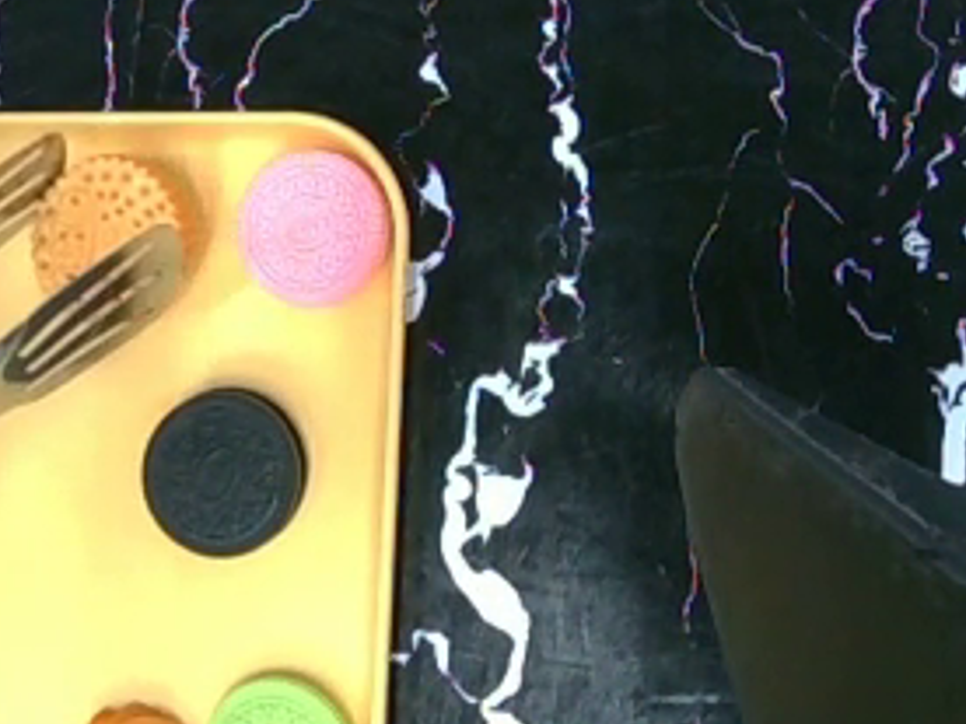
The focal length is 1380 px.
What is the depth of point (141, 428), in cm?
40.1
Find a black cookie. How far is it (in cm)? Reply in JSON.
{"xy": [222, 470], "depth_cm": 38.0}
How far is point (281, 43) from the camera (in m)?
0.405
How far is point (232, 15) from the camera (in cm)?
41.0
